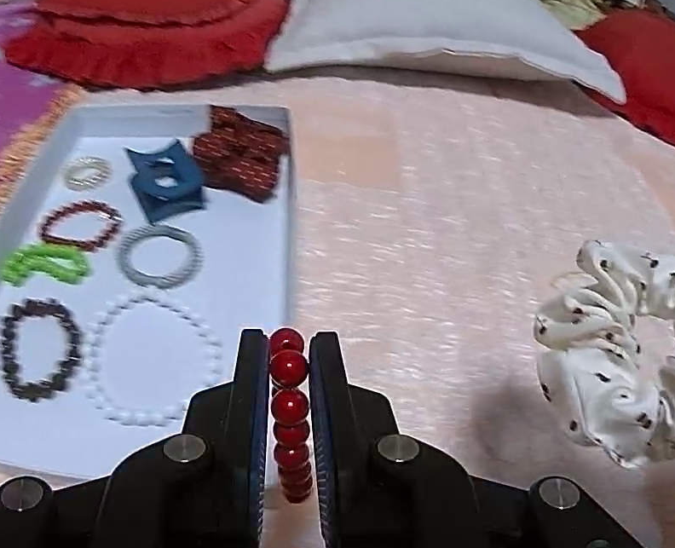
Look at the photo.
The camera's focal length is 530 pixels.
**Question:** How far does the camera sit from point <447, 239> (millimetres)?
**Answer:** Depth: 403mm.

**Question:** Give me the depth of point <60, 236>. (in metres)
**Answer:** It's 0.352m away.

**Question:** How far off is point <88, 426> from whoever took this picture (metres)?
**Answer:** That's 0.258m.

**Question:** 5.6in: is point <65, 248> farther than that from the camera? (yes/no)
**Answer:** yes

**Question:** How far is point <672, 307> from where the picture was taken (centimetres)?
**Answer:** The depth is 16.2cm.

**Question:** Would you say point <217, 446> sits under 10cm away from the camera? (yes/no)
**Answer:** yes

